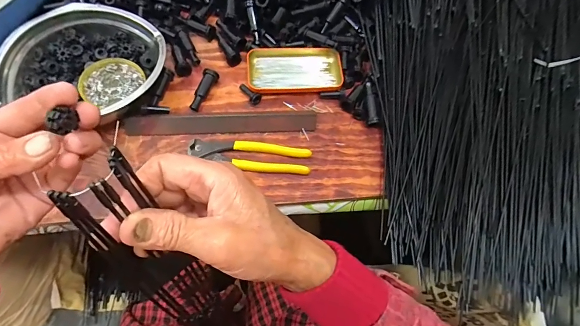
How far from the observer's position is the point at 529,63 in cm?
50.4

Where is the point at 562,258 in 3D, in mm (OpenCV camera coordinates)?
(367, 129, 461)

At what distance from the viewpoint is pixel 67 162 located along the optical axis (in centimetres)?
22.4

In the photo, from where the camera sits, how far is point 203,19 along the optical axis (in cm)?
57.4

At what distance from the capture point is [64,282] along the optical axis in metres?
1.058

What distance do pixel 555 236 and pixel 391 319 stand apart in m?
0.353

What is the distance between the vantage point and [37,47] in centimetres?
48.6

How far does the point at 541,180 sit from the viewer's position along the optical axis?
0.470 meters

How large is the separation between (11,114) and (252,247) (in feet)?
0.608

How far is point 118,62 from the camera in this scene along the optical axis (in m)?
0.495

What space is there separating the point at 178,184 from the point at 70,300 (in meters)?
1.117

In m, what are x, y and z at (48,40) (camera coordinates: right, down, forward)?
(-0.346, -0.176, 0.491)

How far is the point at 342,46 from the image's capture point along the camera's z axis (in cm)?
55.1

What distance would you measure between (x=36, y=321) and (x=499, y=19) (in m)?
1.405

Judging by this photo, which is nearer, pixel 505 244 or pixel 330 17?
pixel 505 244

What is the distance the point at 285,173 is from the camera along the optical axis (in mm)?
472

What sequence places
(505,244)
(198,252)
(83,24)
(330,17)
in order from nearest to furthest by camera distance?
(198,252) < (505,244) < (83,24) < (330,17)

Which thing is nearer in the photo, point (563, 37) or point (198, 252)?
point (198, 252)

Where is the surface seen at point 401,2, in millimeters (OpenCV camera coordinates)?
(180, -259, 550)

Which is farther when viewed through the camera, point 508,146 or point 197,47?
point 197,47

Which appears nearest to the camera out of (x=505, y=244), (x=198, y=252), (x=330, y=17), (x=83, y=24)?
(x=198, y=252)

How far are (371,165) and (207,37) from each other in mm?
337

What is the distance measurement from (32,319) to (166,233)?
1174 millimetres
